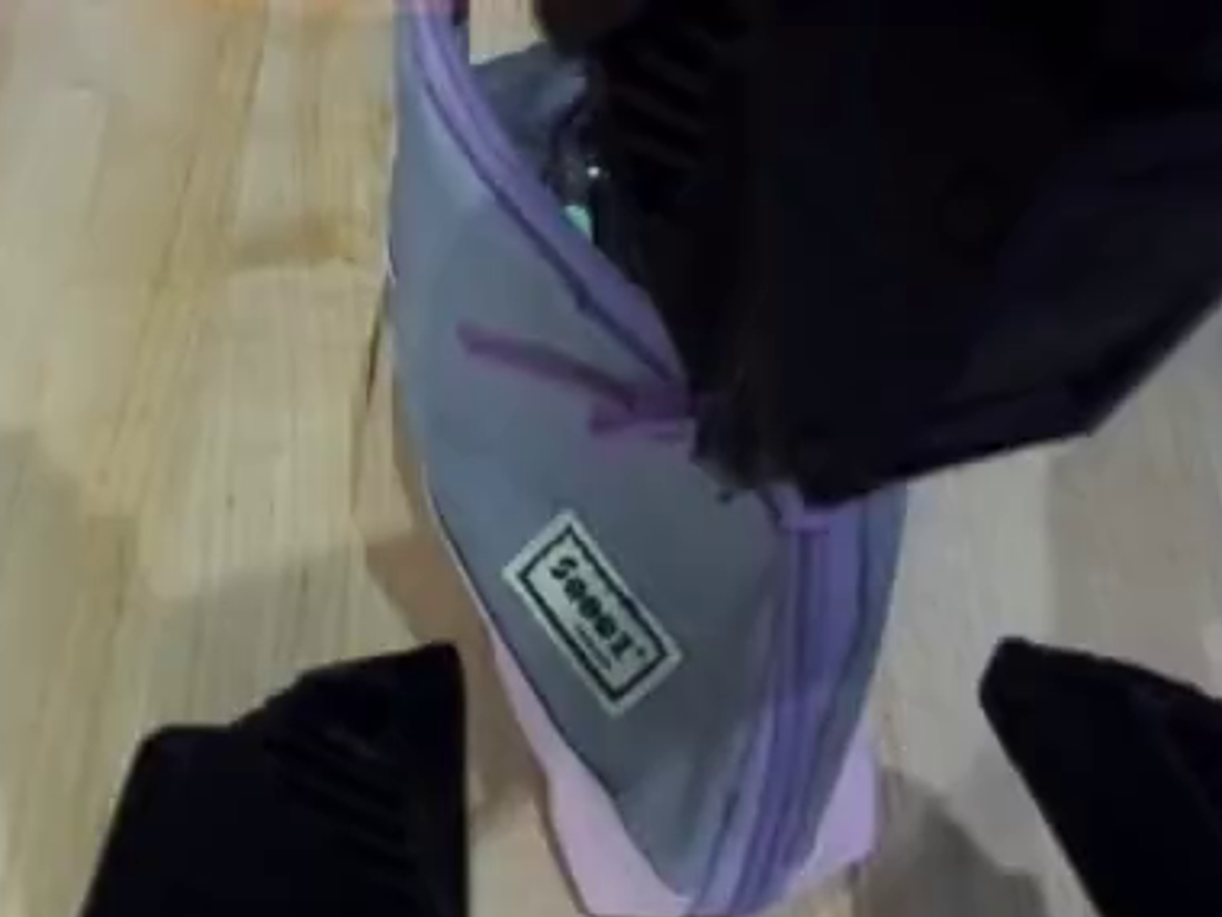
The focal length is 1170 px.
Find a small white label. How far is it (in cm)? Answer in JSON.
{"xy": [622, 654], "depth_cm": 23.5}
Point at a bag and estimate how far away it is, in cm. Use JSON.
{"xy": [680, 596], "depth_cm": 22.3}
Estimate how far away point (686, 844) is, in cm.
22.9
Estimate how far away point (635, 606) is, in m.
0.231
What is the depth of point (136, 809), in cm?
14.2
